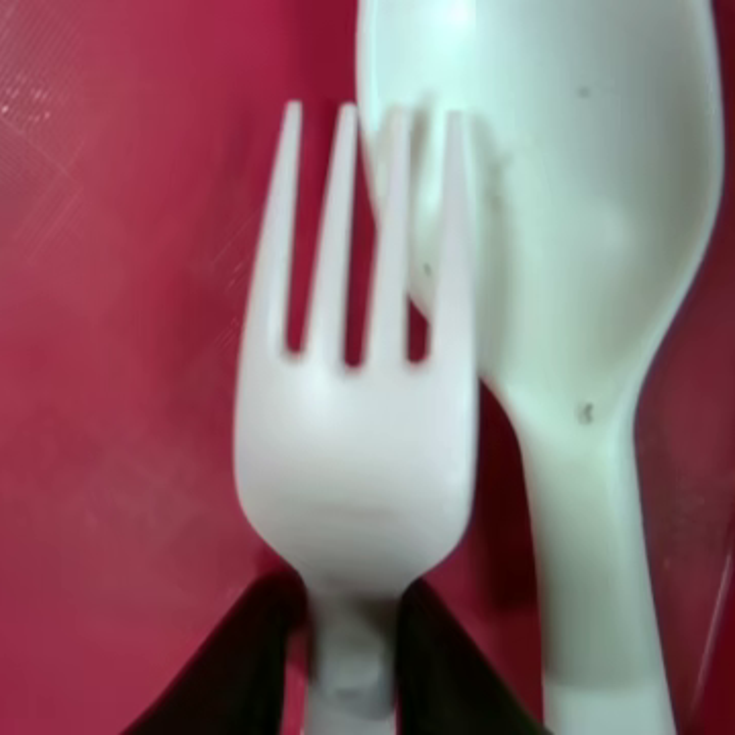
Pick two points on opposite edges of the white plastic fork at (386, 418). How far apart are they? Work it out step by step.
True size ≈ 2.7 cm
Endpoints: (235, 418), (476, 418)
Size in pixels = 476 - 235 = 241 px
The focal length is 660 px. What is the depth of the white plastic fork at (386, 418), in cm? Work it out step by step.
Distance from the camera = focal length × true size / size in pixels = 660 × 2.7 / 241 = 7.4 cm
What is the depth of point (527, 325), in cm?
6.9
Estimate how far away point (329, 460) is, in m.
0.073
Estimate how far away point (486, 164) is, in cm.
6.5
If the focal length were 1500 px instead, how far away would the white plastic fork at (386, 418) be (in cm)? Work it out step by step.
Distance from the camera = focal length × true size / size in pixels = 1500 × 2.7 / 241 = 16.8 cm
